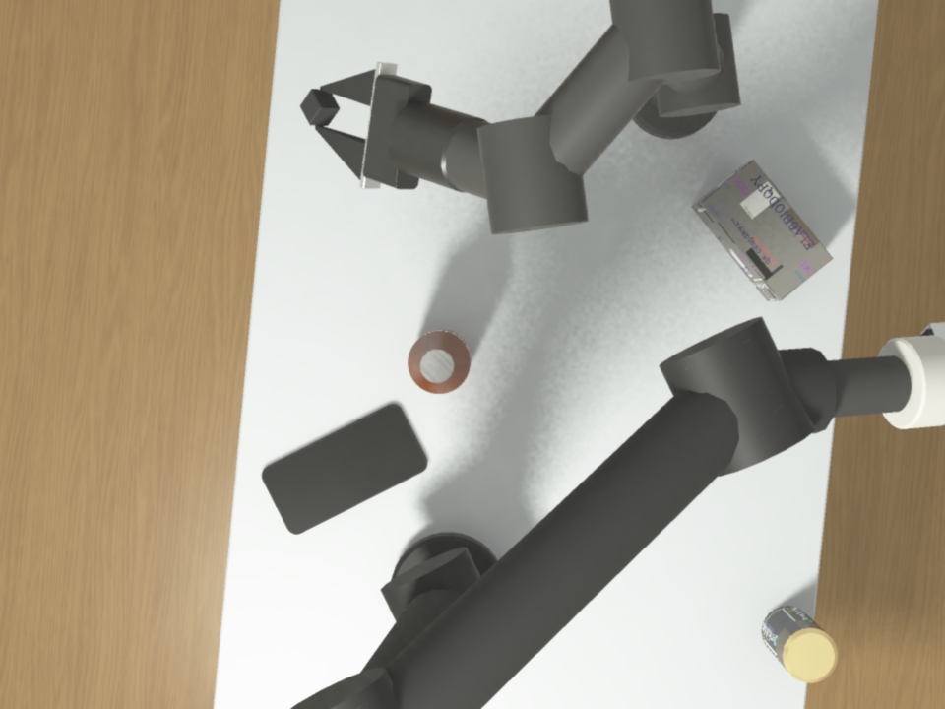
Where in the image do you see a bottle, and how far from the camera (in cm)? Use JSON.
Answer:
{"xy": [439, 361], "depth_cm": 158.3}

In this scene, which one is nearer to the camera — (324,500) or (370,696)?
(370,696)

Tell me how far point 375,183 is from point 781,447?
1.349 ft

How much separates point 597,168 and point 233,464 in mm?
914

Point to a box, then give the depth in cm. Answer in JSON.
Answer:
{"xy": [762, 232], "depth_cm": 172.8}

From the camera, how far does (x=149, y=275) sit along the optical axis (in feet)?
8.216

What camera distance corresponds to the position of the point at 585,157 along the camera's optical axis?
1327 millimetres

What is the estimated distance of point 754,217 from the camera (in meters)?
1.727

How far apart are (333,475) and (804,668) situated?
509mm

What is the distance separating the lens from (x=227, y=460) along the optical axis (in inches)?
98.90

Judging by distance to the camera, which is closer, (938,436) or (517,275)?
(517,275)

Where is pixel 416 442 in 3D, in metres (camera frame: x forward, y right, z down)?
(1.809, -0.057, 0.091)

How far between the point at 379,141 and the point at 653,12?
288 mm

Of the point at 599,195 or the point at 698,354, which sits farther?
the point at 599,195

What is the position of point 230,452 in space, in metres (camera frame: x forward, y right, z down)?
(2.512, -0.345, 0.140)

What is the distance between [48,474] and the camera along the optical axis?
251.3cm

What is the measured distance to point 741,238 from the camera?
1.728 metres

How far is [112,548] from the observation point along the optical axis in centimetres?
251.6

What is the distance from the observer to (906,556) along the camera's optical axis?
8.252ft
